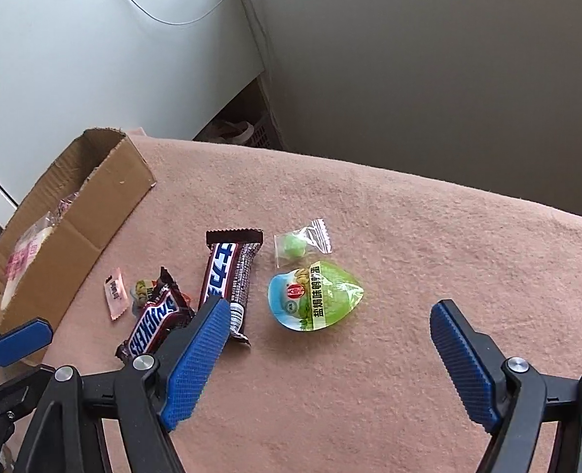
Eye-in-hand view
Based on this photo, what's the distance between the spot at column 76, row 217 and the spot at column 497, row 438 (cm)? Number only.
30.9

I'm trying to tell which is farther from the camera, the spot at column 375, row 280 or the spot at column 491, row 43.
spot at column 491, row 43

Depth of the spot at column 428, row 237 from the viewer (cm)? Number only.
18.0

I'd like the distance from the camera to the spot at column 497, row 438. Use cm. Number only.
4.4

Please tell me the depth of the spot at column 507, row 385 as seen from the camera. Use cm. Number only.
6.0

